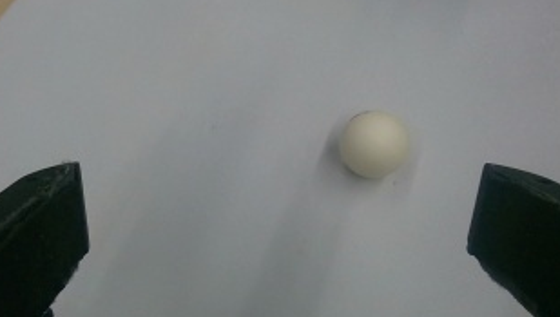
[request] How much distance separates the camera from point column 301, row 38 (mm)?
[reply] 306 mm
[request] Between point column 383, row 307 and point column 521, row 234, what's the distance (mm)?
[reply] 155 mm
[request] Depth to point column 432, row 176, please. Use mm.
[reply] 252 mm
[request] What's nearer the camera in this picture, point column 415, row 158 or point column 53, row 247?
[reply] point column 53, row 247
